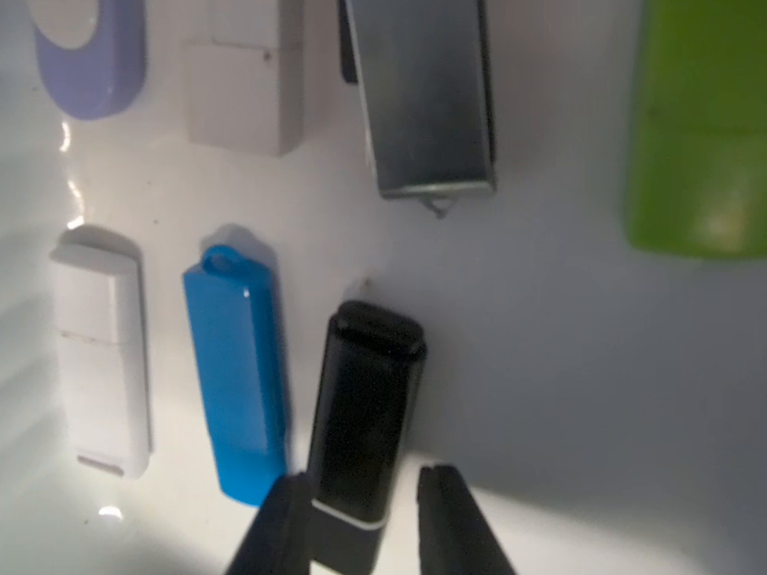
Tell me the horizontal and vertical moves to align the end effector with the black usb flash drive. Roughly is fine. 0 cm right and 2 cm up, then it's aligned.
